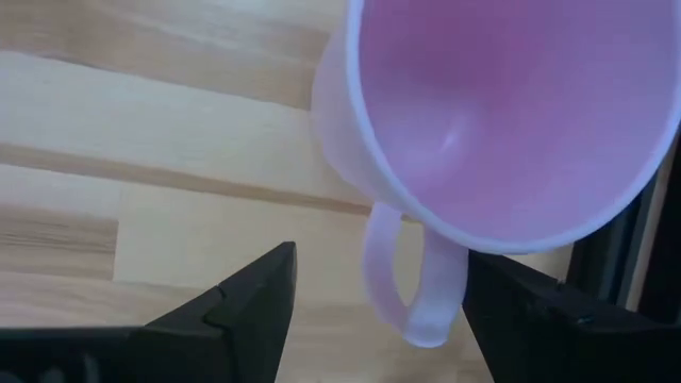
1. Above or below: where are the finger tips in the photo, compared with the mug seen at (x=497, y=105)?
In the photo, the finger tips are below the mug seen at (x=497, y=105).
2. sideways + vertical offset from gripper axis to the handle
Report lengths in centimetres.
Move the gripper 1.2 centimeters right and 1.2 centimeters down.
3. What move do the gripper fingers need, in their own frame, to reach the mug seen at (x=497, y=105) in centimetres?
I'd say 5.8 centimeters right, 3.9 centimeters up and 5.9 centimeters forward.
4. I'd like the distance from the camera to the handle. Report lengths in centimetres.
Somewhere near 9.7 centimeters.
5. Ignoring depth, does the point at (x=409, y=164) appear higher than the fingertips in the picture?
Yes.
